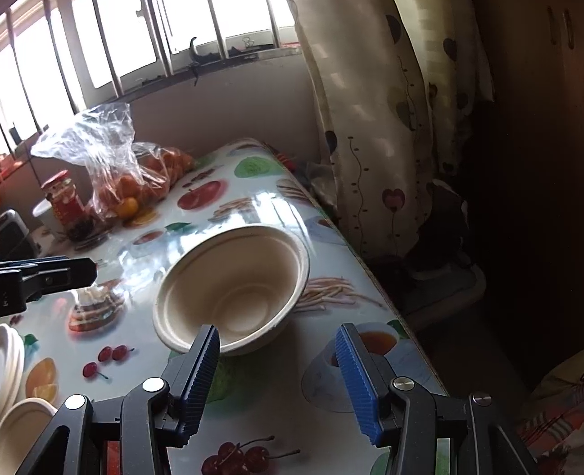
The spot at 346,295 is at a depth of 23 cm.
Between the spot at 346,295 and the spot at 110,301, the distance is 27 cm.
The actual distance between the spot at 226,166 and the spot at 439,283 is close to 57 cm.
